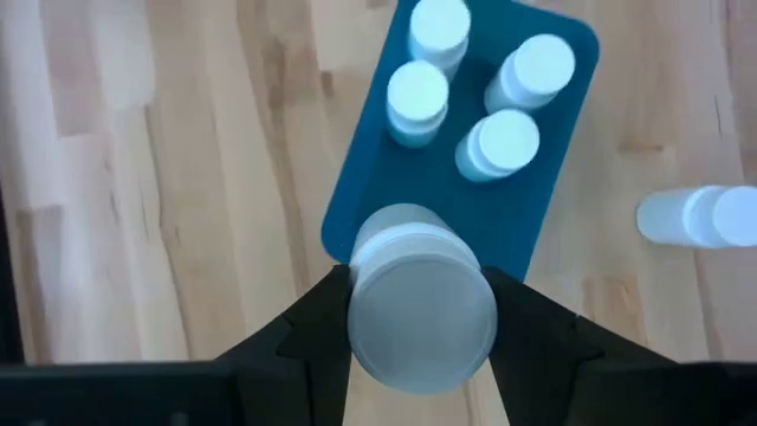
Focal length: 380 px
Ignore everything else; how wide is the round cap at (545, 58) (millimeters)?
35 millimeters

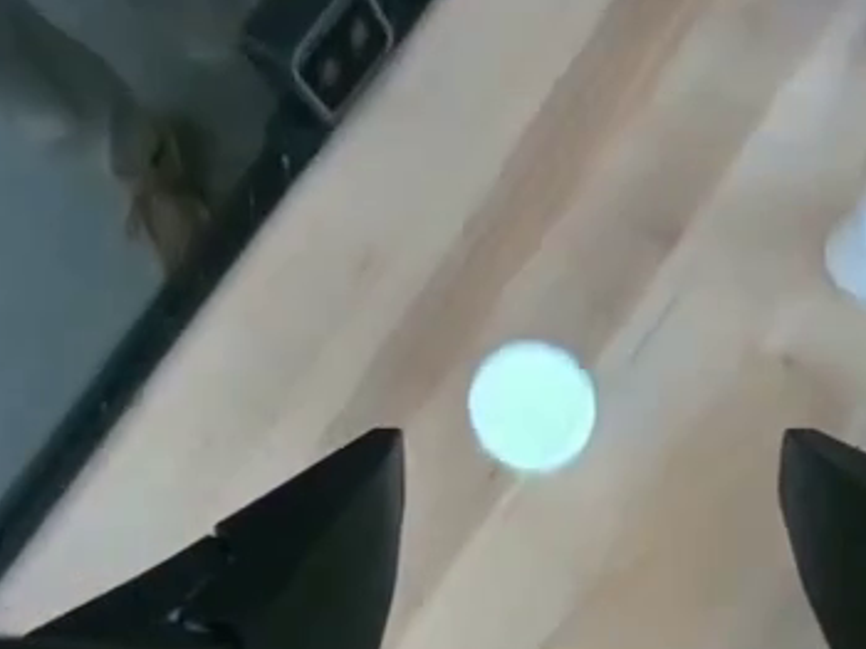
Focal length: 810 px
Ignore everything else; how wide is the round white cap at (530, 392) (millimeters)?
37 millimeters

